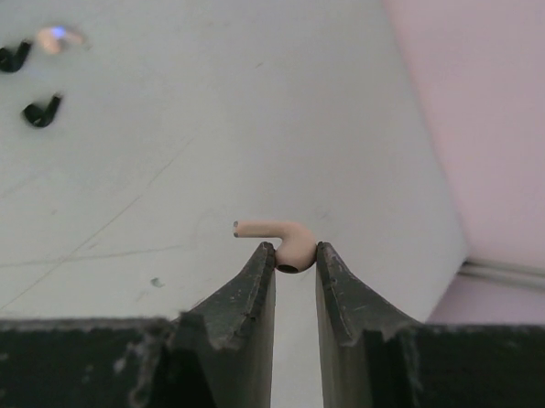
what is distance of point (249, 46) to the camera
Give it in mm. 405
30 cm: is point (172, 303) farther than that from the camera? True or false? True.
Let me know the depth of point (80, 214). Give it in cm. 31.9
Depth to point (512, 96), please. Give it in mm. 490
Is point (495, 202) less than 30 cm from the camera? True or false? False.
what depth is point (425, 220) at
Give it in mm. 611
